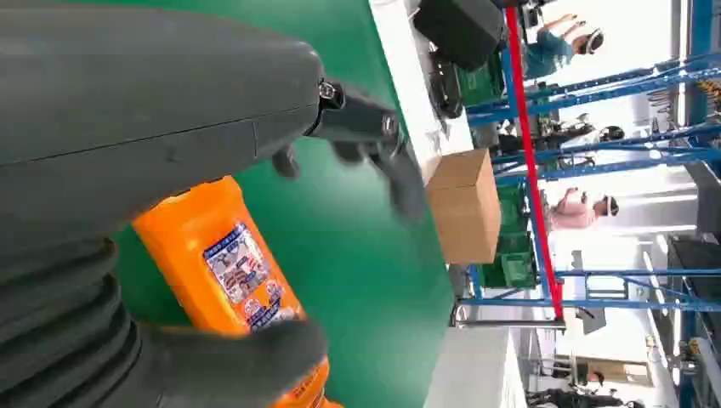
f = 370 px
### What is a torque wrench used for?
It is used to tighten a bolt or nut to a specific amount of torque.

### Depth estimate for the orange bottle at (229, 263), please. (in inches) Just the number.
11.2

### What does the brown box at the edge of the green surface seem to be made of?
It seems to be made of cardboard.

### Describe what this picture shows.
A dark robotic hand reaches over a green surface beside an orange container with a printed label, with blue metal frames and several people in a bright workspace behind it, all seen turned sideways.

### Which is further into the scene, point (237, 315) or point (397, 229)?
point (397, 229)

